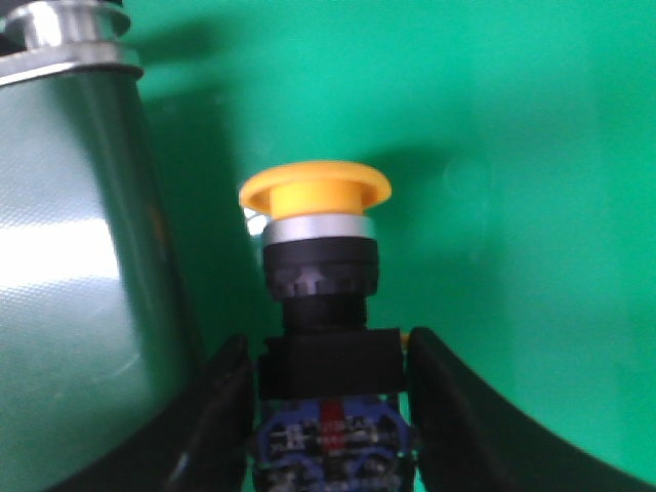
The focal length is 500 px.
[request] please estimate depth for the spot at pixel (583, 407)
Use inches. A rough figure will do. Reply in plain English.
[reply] The spot at pixel (583, 407) has a depth from the camera of 7 in.
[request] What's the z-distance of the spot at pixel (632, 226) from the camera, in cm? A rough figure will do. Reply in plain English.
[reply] In camera coordinates, the spot at pixel (632, 226) has a depth of 18 cm.
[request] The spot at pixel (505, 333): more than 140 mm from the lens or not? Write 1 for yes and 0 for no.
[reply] 1
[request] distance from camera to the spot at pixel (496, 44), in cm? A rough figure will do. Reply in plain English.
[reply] The spot at pixel (496, 44) is at a depth of 18 cm.
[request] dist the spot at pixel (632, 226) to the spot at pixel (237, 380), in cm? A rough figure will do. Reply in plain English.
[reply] Between the spot at pixel (632, 226) and the spot at pixel (237, 380), the distance is 15 cm.
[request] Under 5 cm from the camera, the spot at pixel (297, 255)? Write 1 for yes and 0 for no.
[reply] 0
